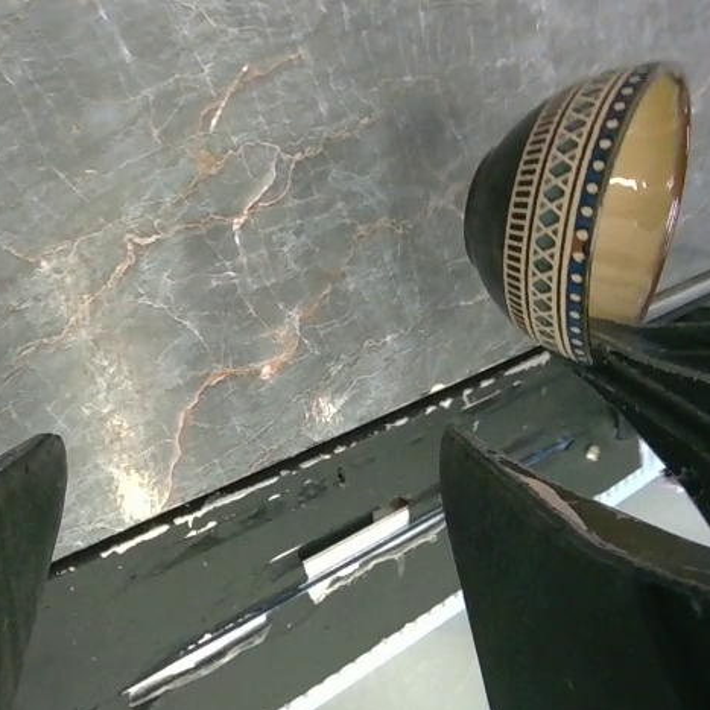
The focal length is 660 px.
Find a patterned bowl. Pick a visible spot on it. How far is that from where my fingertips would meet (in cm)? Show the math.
Where the fingertips would meet: pixel (249, 449), depth ≈ 14.9 cm
Patterned bowl: pixel (576, 183), depth ≈ 21.2 cm
Ahead = object depth - fingertip depth = 21.2 - 14.9 = 6.3 cm
Right of the fingertips ≈ 10.6 cm
Down from the fingertips ≈ -7.8 cm
Total distance = √(ahead² + right² + down²) = √(6.3² + 10.6² + (-7.8)²) = 14.6 cm
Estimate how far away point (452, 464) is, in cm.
13.9
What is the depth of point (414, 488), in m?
0.350
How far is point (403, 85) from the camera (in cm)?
31.5
